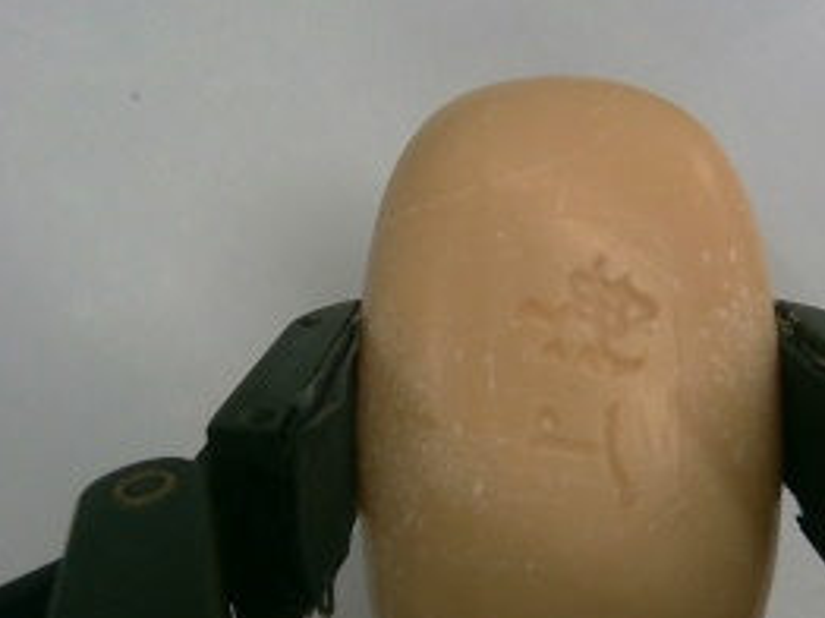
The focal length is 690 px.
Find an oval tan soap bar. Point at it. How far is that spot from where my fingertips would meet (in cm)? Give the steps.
Where the fingertips would meet: pixel (563, 351), depth ≈ 11.2 cm
Oval tan soap bar: pixel (568, 414), depth ≈ 7.6 cm
Forward = object depth - fingertip depth = 7.6 - 11.2 = -3.6 cm
Right of the fingertips ≈ -0.2 cm
Down from the fingertips ≈ 0.5 cm
Straight-line distance = √(forward² + right² + down²) = √((-3.6)² + (-0.2)² + 0.5²) = 3.6 cm
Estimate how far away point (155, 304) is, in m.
0.160
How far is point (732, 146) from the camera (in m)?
0.193
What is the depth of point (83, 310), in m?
0.157
